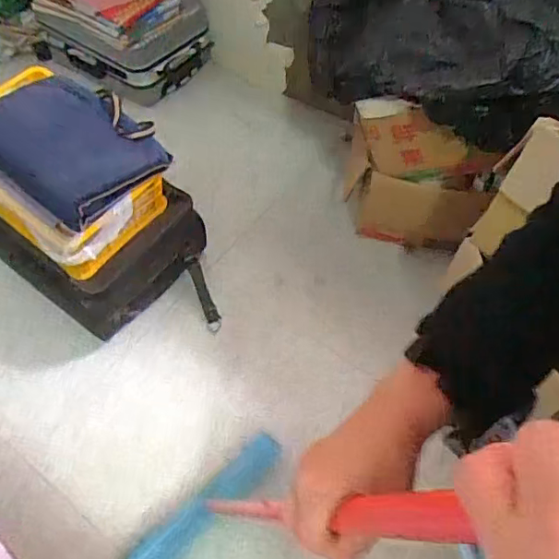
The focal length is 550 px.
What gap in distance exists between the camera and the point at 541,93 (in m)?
1.04

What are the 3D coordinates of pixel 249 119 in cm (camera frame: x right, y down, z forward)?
(-9.1, -48.6, 163.6)

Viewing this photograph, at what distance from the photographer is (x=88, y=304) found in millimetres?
1293

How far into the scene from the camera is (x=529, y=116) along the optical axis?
109.5 cm

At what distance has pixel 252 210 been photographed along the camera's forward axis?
1.46 metres

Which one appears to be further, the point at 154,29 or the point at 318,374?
the point at 154,29

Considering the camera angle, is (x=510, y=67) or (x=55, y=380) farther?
(x=55, y=380)

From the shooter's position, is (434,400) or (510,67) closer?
(434,400)

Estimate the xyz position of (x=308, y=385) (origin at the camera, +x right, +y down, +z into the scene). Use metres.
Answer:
(0.069, 0.247, 1.304)

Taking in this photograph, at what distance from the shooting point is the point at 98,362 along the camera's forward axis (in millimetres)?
1301

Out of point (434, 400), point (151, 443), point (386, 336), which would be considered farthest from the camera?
point (386, 336)

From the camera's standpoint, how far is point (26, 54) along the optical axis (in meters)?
1.83

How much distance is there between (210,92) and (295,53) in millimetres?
337

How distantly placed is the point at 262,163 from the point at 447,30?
749mm

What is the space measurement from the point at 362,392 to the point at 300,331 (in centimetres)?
21.0

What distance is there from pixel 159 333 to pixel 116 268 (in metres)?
0.18

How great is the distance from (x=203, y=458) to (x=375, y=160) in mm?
802

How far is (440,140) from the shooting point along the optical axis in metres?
1.20

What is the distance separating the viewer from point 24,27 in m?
1.74

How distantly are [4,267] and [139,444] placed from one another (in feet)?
1.73

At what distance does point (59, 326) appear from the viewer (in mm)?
1311

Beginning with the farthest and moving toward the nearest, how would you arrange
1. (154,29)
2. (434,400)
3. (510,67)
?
(154,29), (510,67), (434,400)

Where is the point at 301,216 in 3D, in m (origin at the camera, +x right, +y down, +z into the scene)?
(0.059, -0.173, 1.481)
